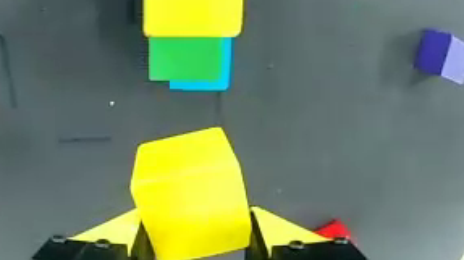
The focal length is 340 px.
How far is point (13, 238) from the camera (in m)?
0.22
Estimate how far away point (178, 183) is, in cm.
8.9
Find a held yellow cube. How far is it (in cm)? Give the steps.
Location: (191, 197)
Opposite edges: (135, 210), (244, 183)
Span in the image = sqrt((244 - 135)^2 + (210 - 183)^2) = 112 px
Actual span ≈ 3.1 cm
Depth = focal length * actual span / span in the image = 340 * 3.1 / 112 = 9.4 cm
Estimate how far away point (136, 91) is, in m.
0.20
